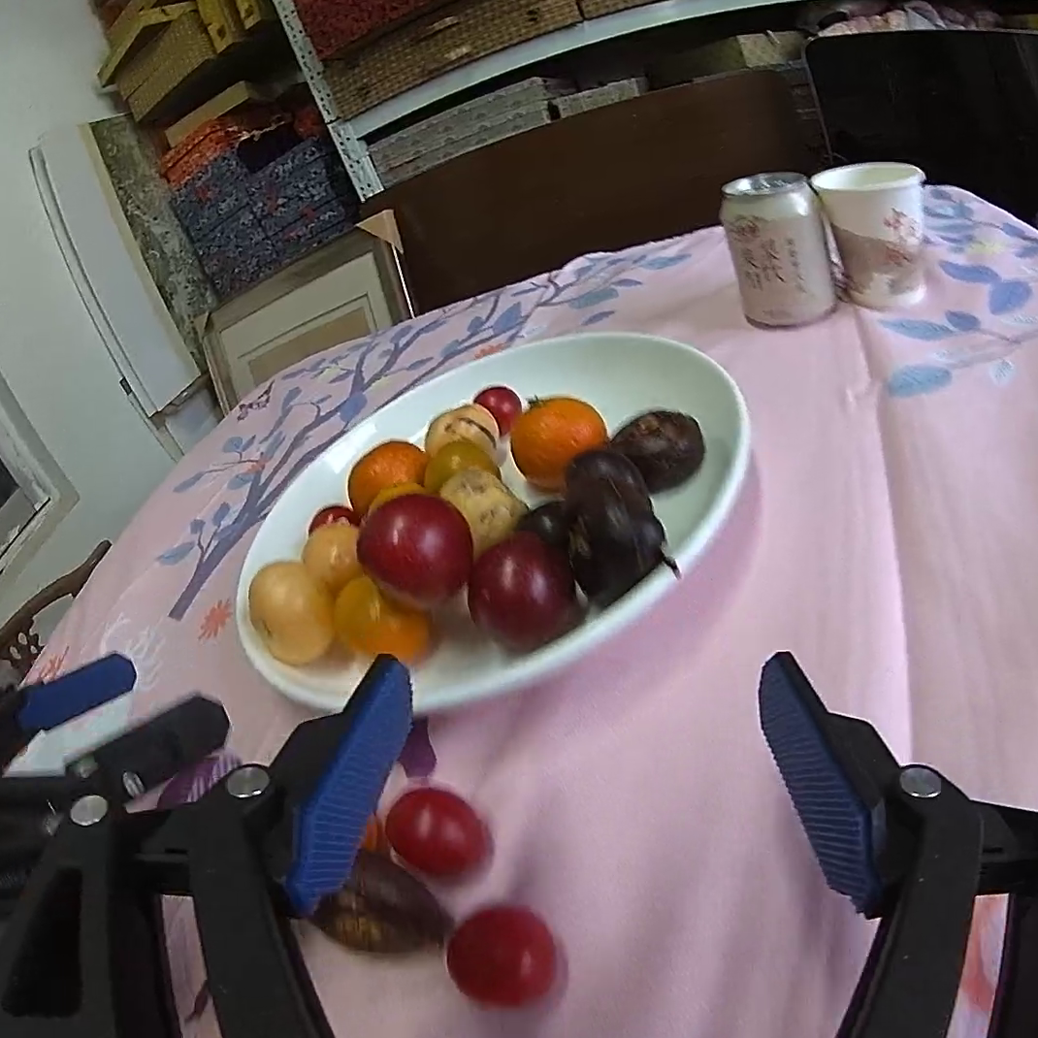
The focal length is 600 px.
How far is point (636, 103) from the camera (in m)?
0.900
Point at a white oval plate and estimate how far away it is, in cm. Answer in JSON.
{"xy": [630, 373], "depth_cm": 32.4}
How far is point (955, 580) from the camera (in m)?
0.176
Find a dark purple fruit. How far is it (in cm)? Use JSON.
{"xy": [662, 444], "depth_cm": 24.7}
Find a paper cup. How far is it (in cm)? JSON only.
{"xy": [872, 203], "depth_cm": 28.6}
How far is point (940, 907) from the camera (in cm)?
4.8
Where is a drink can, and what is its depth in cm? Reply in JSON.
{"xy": [769, 216], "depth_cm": 31.0}
